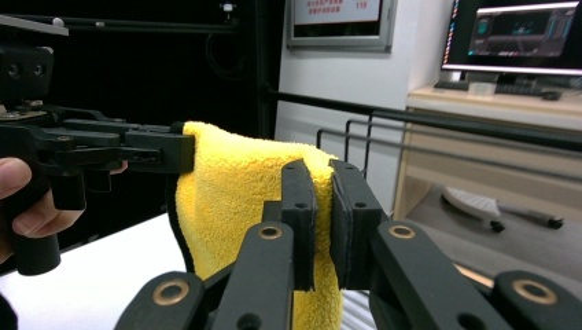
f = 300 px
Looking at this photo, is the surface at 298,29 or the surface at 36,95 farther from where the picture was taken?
The surface at 298,29 is the more distant one.
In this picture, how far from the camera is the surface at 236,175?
About 5.4 inches from the camera.
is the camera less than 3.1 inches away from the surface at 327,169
Nope.
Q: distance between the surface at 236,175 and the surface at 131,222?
Estimated: 66.3 inches.
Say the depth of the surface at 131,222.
Depth: 62.1 inches.
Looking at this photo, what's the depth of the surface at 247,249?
2.5 inches, roughly.
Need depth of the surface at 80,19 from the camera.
Roughly 40.1 inches from the viewpoint.
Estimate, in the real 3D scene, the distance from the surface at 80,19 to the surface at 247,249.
Around 51.1 inches.
